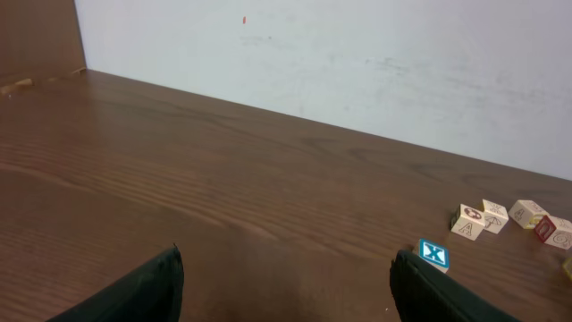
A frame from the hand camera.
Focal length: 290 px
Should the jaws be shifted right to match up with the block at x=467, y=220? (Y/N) Y
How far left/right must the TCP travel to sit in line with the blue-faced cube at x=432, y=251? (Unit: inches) right by 6.0
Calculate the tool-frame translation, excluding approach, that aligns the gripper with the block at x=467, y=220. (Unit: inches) right by 9.1, down by 6.2
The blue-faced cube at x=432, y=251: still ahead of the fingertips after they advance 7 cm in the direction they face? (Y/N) Y
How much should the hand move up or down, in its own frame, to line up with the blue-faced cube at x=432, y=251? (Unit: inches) down by 5.8
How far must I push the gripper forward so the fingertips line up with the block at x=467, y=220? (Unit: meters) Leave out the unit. 0.227
